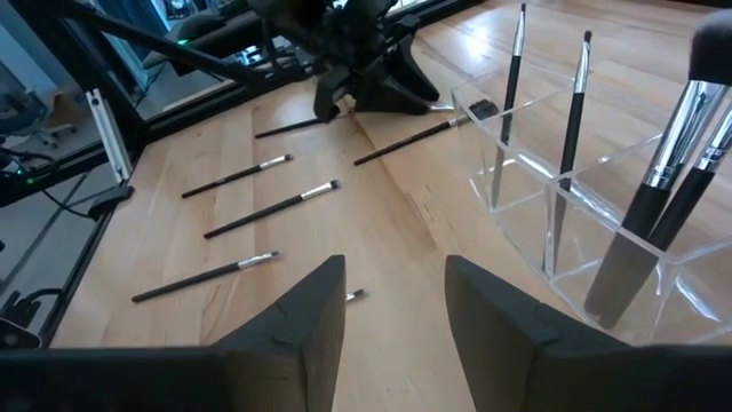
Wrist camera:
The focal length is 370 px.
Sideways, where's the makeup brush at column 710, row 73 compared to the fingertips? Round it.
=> Maybe 5 in to the right.
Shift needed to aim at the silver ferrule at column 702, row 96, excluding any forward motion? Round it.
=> I'd say 5 in to the right and 2 in up.
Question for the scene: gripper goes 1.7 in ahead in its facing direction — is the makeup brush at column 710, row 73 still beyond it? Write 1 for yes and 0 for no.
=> 1
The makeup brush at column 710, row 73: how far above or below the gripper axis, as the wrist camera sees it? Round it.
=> Jog 2 in up.
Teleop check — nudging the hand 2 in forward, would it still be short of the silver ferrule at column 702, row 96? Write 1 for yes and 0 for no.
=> 1
